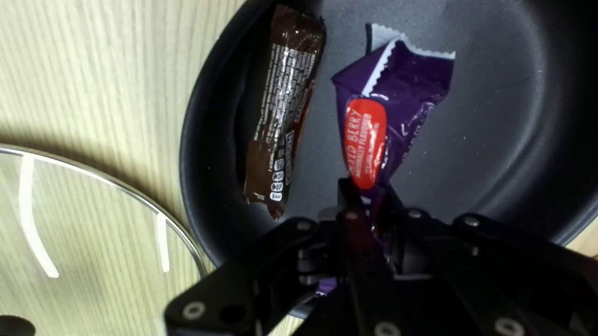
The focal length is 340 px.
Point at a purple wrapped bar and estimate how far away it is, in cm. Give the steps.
Position in the image: (396, 88)
Opposite edges: (335, 89), (415, 137)
Apparent size = √((415 − 335)² + (137 − 89)²) = 93 px
True size ≈ 3.8 cm
Distance = focal length × true size ÷ apparent size = 340 × 3.8 ÷ 93 = 13.9 cm
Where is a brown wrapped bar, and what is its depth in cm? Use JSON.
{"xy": [283, 116], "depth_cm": 19.9}
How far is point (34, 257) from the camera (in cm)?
28.5
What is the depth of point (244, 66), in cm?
19.3
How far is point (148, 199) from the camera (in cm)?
25.2
